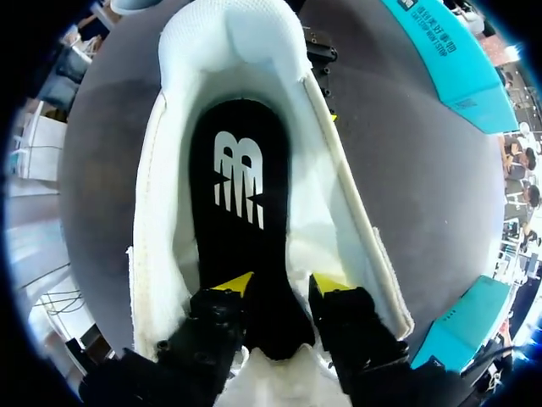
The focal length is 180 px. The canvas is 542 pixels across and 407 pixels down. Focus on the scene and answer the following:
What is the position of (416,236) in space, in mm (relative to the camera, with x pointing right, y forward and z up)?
(164, 173, -35)

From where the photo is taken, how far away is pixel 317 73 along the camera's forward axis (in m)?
0.10

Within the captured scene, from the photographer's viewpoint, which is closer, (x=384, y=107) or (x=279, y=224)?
(x=279, y=224)

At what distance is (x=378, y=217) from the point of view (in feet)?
0.53

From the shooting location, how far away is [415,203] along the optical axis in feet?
0.56

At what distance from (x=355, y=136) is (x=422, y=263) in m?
0.19

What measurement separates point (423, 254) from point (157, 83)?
0.39 meters

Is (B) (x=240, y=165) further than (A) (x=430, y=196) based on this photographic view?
No

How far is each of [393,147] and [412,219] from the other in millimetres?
86

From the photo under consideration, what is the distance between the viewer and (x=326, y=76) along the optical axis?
102 mm

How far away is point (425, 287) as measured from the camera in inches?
7.32

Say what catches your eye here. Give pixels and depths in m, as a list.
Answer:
- insole [238,195]: 0.103 m

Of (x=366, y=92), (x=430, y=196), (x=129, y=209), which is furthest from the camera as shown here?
(x=430, y=196)

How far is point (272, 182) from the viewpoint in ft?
0.34

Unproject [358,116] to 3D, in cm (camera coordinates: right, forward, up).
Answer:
(7.7, 15.2, 9.4)

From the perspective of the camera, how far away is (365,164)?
157 millimetres

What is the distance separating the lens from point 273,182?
10.3 cm
